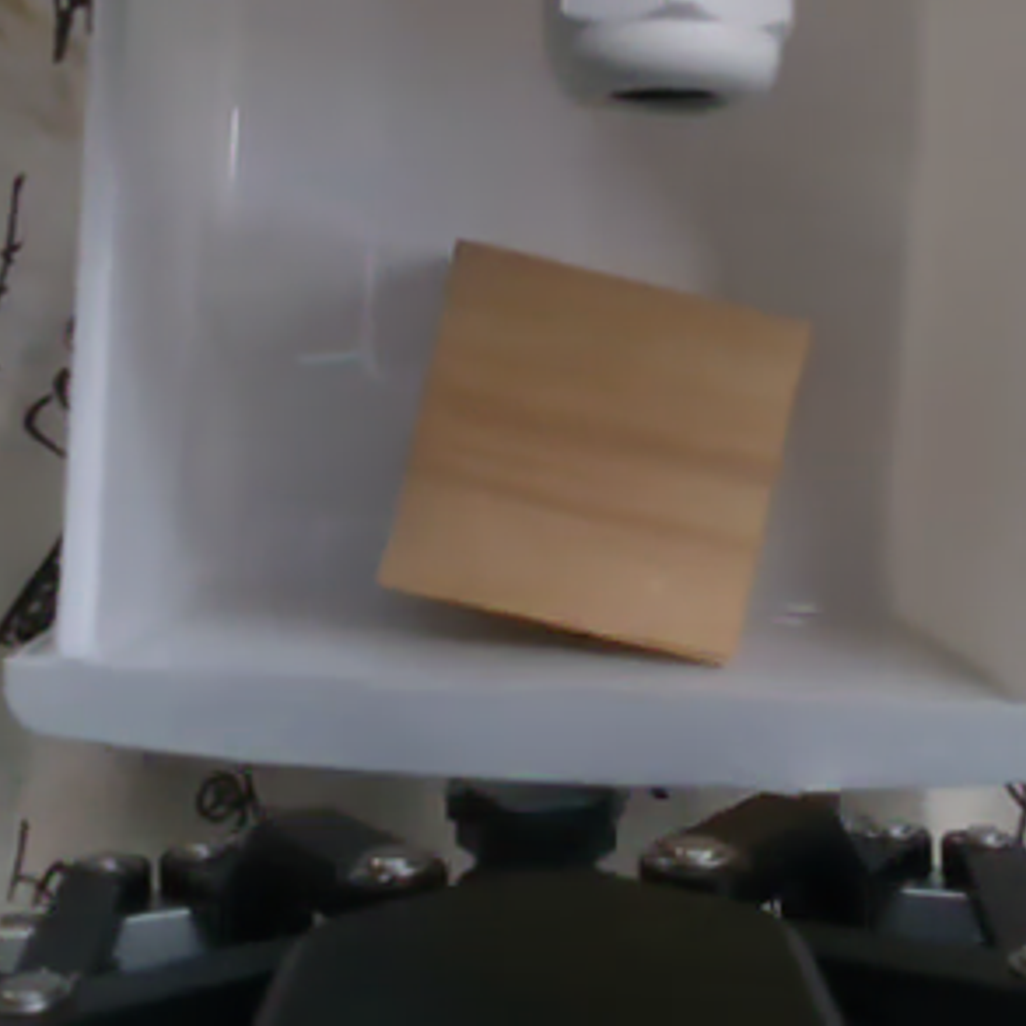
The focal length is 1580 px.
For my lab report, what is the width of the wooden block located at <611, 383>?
2.3 in.

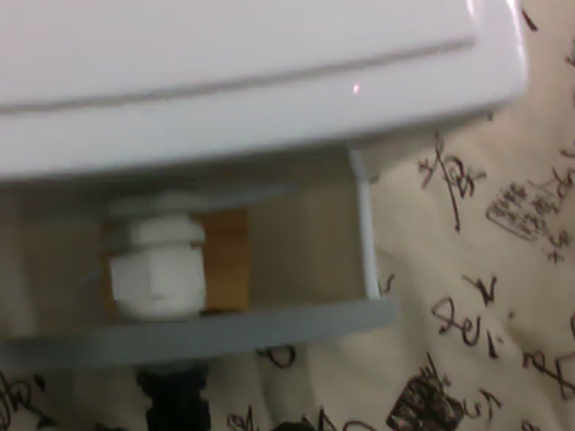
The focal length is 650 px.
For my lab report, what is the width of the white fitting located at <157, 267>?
1.0 in.

